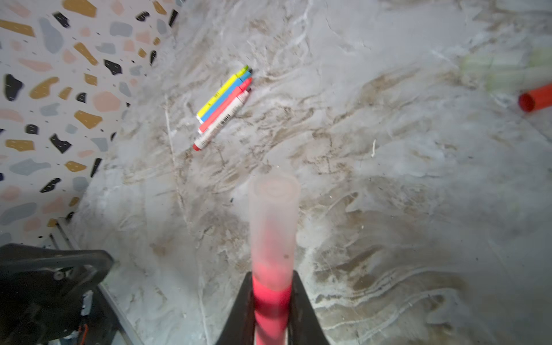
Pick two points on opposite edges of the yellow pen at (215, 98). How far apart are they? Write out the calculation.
Physical size ~ 12.1 cm
Edge pixels: (197, 117), (247, 65)
Size in the image = sqrt((247 - 197)**2 + (117 - 65)**2) = 72 px
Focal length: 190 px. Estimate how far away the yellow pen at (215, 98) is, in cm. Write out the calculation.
Distance from the camera = focal length * physical size / size in the image = 190 * 12.1 / 72 = 31.9 cm
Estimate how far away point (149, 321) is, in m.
0.27
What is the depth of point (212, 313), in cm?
22.6
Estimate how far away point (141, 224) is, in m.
0.34
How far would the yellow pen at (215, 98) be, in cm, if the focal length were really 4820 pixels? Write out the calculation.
Distance from the camera = focal length * physical size / size in the image = 4820 * 12.1 / 72 = 810.0 cm
